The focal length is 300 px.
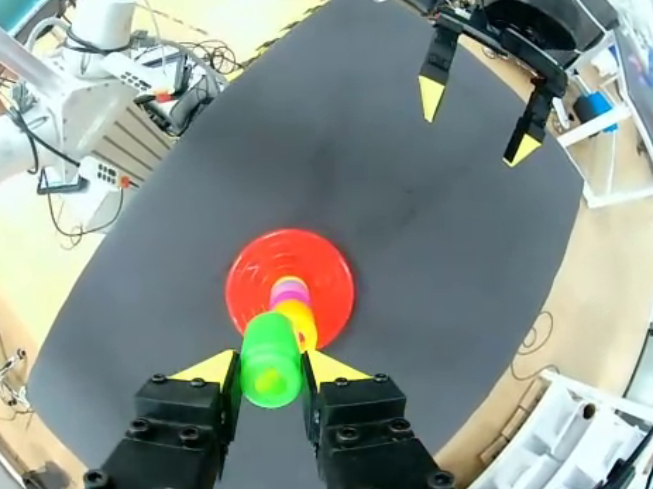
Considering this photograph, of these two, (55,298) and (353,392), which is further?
(55,298)

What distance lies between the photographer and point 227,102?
1.340 ft

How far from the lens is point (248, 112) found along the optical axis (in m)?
0.411

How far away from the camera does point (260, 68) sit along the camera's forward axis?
416mm

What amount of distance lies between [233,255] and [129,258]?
0.171 m

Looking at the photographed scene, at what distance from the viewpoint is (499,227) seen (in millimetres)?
437

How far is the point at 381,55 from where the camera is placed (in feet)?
1.429

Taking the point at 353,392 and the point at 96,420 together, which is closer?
the point at 353,392

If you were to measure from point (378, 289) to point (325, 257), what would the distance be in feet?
0.307

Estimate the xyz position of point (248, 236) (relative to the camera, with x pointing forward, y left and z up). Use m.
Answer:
(0.402, 0.107, 0.012)

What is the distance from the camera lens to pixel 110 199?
2.650 feet

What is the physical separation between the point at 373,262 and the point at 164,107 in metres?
0.868

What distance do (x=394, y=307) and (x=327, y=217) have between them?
159 millimetres

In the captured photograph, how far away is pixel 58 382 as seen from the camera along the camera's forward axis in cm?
35.3

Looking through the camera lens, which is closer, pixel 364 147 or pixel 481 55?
pixel 364 147

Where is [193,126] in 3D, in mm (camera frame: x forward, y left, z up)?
(401, 199, 185)

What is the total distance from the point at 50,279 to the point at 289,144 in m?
1.533

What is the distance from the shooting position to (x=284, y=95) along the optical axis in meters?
0.417

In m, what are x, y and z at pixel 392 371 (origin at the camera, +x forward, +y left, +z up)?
(0.411, -0.104, -0.187)

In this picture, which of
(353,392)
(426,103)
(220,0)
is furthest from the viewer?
(220,0)

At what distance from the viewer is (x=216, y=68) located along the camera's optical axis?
1107 millimetres

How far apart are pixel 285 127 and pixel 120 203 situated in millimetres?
772

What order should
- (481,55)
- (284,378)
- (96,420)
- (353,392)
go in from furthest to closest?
1. (481,55)
2. (96,420)
3. (284,378)
4. (353,392)
